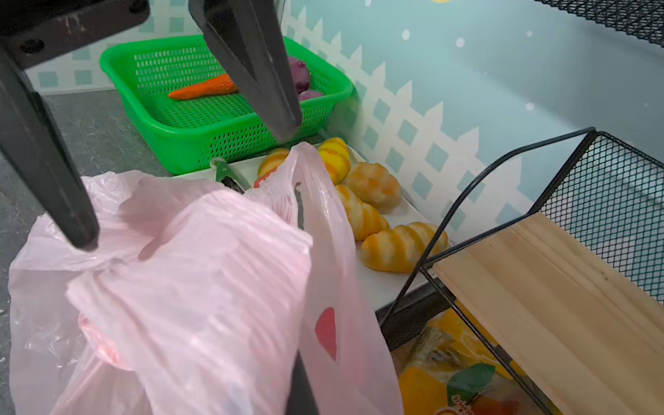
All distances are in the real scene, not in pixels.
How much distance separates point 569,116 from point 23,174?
482mm

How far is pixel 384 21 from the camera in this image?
0.58m

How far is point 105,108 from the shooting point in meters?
0.57

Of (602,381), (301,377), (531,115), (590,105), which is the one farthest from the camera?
(531,115)

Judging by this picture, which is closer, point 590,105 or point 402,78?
point 590,105

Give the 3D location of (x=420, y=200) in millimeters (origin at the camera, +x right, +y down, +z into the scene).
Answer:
(129, -14, 609)

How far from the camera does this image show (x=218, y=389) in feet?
0.23

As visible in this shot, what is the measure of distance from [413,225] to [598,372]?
27.4 cm

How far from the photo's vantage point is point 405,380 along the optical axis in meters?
0.33

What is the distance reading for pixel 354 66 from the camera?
2.147 ft

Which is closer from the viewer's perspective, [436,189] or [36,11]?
[36,11]

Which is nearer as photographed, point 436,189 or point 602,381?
point 602,381

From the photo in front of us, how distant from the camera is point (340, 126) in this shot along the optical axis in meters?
0.71

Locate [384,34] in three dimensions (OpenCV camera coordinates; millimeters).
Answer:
(80, -257, 588)

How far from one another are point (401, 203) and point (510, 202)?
0.15m

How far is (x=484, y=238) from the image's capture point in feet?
1.15

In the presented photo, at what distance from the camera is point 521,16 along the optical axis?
0.44m

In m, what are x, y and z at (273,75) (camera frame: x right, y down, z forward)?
(-0.018, -0.037, 0.109)

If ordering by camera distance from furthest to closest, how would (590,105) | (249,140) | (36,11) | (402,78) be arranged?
(402,78), (249,140), (590,105), (36,11)

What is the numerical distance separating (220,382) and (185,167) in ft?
1.54

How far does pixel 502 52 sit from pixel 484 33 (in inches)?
1.28

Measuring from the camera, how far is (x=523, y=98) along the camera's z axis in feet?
1.51

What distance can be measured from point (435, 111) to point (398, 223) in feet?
0.52
